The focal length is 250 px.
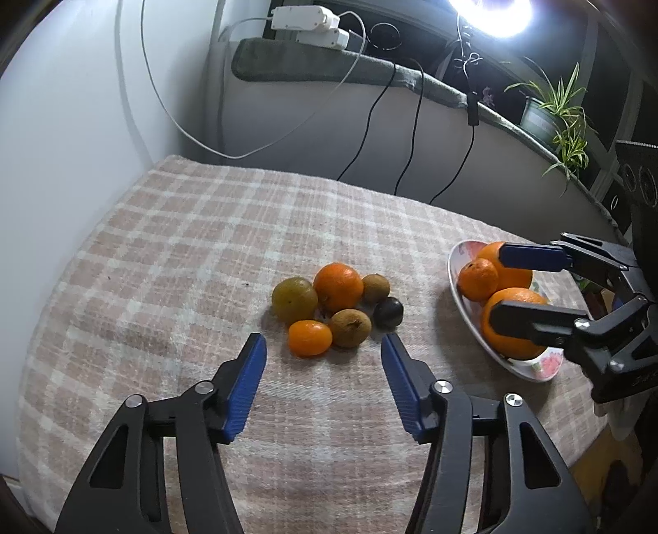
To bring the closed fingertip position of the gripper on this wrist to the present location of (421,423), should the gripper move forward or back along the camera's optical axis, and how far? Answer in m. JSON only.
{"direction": "back", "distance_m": 0.066}

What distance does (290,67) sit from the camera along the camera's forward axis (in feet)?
1.059

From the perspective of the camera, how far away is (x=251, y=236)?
230 millimetres

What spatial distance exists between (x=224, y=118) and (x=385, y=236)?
0.385 m

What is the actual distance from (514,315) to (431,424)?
0.078 meters

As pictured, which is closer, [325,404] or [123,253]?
[325,404]

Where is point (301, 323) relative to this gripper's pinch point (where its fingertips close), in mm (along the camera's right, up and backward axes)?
(-15, 2, -30)

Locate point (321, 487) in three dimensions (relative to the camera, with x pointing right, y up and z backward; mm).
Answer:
(-2, -121, -104)

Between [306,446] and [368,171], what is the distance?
0.463 meters

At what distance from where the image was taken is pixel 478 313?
0.641 ft

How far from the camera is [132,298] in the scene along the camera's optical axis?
155mm

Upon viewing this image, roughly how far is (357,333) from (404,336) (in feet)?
0.167

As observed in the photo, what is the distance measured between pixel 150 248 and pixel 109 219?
0.282ft

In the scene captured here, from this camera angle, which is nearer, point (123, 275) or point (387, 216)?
point (123, 275)

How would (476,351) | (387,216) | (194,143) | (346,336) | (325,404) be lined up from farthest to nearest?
(194,143), (387,216), (476,351), (346,336), (325,404)

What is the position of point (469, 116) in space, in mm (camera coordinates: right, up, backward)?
(268, 290, -344)

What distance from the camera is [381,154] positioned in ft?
1.426

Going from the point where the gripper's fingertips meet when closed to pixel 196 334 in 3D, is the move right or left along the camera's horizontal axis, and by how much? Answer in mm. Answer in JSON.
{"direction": "left", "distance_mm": 86}

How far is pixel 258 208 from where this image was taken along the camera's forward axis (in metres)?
0.262

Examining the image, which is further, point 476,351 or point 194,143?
point 194,143

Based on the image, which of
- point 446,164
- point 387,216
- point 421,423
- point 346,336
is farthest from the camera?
point 446,164

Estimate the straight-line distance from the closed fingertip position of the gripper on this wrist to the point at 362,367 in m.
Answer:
0.053

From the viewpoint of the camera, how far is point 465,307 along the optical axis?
194 mm

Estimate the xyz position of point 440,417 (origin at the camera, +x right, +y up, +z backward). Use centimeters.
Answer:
(3.6, -4.5, -6.3)

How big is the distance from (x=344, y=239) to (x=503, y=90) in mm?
1280

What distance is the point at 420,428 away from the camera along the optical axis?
0.063m

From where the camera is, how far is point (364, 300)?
0.662 feet
